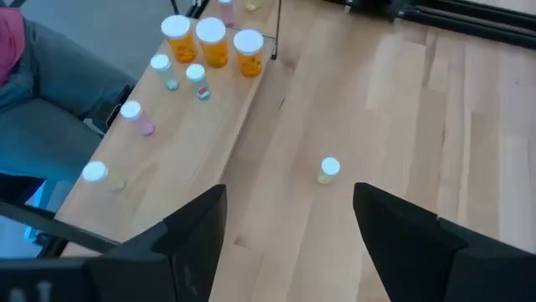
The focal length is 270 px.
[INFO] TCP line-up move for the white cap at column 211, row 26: Left: 4.0 inches, then up: 3.4 inches
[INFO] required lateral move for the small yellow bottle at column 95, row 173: Left
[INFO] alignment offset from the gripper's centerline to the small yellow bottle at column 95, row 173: Left: 8.8 inches, then down: 3.5 inches
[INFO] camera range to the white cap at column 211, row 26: 16.5 inches
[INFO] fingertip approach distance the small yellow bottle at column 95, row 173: 8.0 inches
